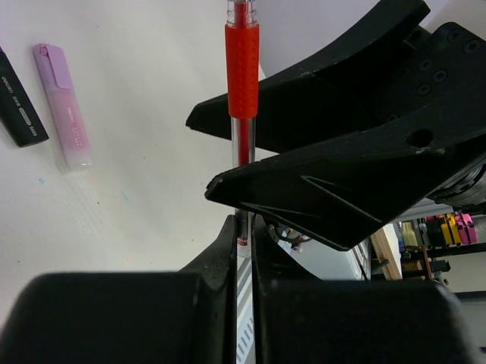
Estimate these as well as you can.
Need to know how long the pale pink marker is before moving on.
1. 0.240m
2. 0.113m
2
What's the depth of the pale pink marker in this frame?
1. 0.144m
2. 0.262m
2
